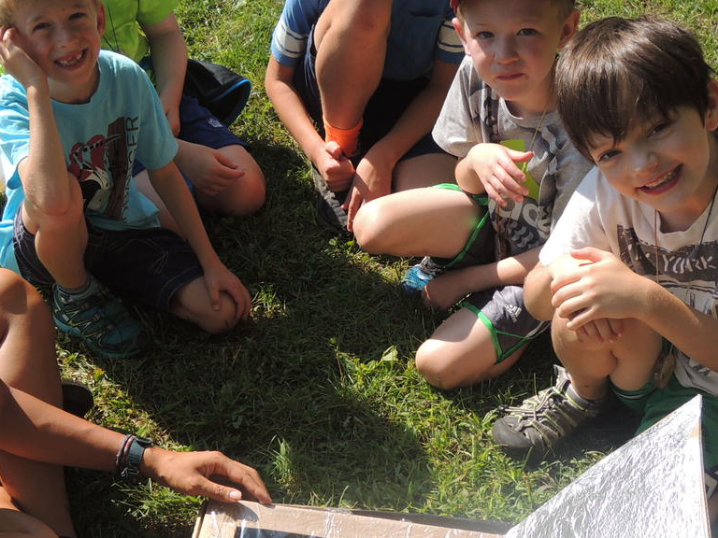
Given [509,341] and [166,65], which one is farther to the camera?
[166,65]

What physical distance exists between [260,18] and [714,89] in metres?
2.59

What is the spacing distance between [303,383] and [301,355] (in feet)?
0.34

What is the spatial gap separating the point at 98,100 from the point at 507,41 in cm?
119

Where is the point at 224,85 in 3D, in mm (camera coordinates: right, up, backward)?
(-508, 688, -3844)

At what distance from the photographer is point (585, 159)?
2.78 m

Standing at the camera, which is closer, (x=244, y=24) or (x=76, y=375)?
(x=76, y=375)

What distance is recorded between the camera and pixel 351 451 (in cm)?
281

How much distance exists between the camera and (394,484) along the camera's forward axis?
273 cm

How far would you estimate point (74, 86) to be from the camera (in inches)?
116

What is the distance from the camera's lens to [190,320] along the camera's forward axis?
3.14 meters

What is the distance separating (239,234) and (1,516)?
1.46 meters

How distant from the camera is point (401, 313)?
3.23 m

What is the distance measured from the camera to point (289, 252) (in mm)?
3473

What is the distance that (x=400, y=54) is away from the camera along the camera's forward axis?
3.55 meters

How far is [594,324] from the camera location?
241cm

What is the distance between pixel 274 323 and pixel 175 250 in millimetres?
389

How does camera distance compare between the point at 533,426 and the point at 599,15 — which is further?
the point at 599,15

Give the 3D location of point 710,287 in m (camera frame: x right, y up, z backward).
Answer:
(0.83, -0.05, -2.45)

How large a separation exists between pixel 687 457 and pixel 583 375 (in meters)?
0.83

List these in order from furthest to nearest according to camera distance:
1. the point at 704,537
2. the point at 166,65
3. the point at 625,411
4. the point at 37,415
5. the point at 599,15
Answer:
1. the point at 599,15
2. the point at 166,65
3. the point at 625,411
4. the point at 37,415
5. the point at 704,537

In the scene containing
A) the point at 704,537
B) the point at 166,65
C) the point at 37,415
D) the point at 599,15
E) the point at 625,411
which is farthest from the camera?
the point at 599,15

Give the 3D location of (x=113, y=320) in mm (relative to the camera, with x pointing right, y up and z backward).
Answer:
(-749, -159, -3053)
